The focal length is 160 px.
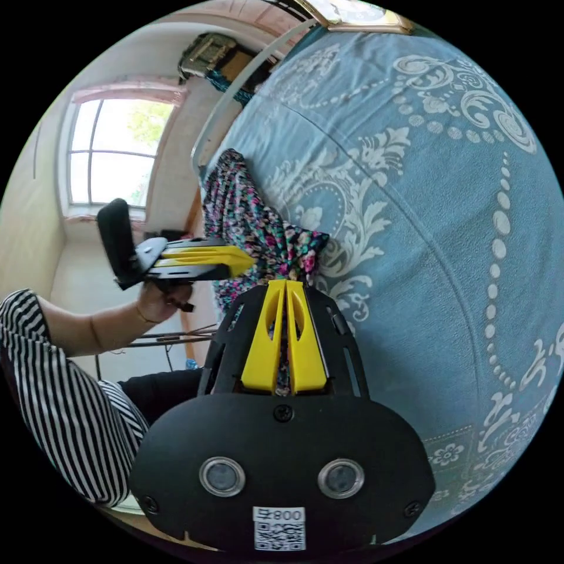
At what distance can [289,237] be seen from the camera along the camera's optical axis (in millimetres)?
170

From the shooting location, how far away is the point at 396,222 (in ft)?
0.35

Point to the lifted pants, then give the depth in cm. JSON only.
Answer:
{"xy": [247, 217], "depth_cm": 23.4}

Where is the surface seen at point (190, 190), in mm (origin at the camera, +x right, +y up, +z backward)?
(-1370, 1487, -2042)

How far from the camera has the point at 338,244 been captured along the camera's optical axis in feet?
0.49

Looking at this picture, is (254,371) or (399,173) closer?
(254,371)

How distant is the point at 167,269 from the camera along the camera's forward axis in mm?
151

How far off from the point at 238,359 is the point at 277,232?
0.15 meters

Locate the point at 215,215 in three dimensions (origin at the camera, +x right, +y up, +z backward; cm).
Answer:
(-14.0, 15.6, -32.0)

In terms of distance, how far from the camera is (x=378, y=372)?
11.8cm

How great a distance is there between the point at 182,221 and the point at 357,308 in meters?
3.23

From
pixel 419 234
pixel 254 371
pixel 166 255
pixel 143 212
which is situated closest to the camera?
pixel 254 371

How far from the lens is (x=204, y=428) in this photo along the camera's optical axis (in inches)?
1.47

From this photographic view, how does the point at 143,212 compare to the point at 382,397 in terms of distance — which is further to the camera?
the point at 143,212

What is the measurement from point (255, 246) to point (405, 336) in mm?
207

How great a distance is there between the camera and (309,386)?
0.06 metres

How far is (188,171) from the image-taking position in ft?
5.72

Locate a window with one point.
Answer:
(111, 153)

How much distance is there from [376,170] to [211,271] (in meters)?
0.19

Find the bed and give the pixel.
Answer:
(446, 235)
